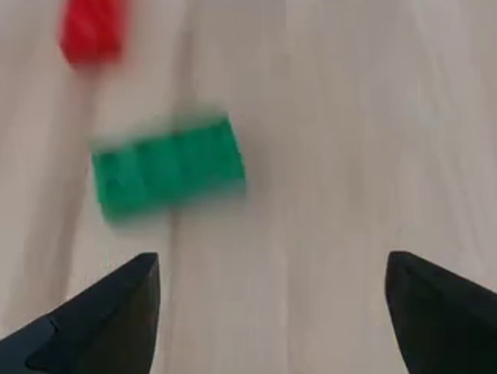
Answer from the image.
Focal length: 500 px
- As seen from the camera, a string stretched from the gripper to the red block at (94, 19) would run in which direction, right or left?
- Left.
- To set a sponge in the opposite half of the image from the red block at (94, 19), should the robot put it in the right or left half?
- Right.
